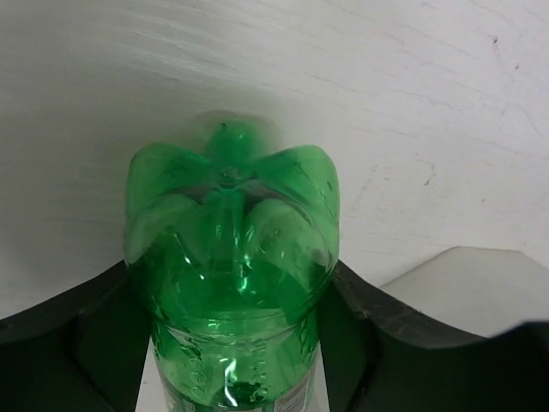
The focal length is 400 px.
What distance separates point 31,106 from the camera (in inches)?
4.06

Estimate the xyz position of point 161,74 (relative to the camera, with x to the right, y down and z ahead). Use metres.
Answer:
(-0.032, -0.037, 0.110)

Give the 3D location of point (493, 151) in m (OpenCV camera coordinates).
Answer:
(0.097, -0.024, 0.182)

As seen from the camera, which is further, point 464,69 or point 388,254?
point 388,254

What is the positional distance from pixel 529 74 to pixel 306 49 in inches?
3.87

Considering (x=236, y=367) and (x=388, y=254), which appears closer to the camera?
(x=236, y=367)

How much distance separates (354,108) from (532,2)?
7.0 cm

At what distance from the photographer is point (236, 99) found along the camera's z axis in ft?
0.403

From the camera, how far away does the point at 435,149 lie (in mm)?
168

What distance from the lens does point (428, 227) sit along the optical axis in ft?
0.656

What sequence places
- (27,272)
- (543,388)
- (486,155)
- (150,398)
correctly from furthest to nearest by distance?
1. (150,398)
2. (486,155)
3. (27,272)
4. (543,388)

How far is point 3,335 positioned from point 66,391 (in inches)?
0.69

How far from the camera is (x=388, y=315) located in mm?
85

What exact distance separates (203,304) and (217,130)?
55mm

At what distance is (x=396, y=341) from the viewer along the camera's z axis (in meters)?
0.065

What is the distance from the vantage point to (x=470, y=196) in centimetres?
19.6

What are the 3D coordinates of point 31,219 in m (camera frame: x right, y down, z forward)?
(-0.078, 0.004, 0.122)

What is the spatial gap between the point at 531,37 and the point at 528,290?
119mm

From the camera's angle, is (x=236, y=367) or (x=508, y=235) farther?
(x=508, y=235)

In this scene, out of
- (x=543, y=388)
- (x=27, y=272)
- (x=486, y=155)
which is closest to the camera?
(x=543, y=388)

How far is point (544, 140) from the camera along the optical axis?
190mm

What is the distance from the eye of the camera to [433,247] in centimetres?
21.2

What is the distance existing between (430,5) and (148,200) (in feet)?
0.347
